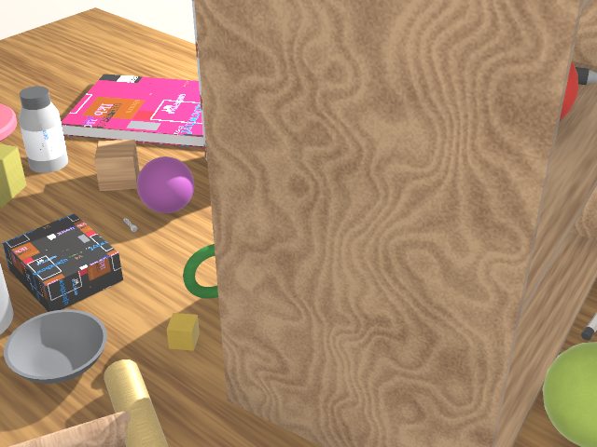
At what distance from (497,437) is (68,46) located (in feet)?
2.837

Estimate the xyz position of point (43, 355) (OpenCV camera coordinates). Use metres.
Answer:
(-0.204, 0.106, 0.652)

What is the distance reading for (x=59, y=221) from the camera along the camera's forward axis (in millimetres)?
756

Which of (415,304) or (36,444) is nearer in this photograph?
(415,304)

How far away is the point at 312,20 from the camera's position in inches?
15.89

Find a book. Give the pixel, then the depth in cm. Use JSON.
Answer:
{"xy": [139, 111], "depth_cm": 97.4}

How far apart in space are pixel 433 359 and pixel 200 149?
0.517m

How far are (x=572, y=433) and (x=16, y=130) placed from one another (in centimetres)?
71.2

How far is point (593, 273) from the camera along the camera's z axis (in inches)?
28.73

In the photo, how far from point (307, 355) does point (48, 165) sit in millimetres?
469

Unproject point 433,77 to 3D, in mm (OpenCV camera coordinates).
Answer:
(64, -69, 384)

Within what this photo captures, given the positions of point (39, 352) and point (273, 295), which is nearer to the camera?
point (273, 295)

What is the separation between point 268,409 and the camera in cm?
59.3

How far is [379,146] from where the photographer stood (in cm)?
42.1

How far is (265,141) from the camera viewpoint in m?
0.461

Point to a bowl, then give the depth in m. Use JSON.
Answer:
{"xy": [55, 345], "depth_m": 0.661}

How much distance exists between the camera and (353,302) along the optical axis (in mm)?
489

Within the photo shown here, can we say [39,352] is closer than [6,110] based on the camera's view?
Yes

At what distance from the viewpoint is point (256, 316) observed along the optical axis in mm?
546
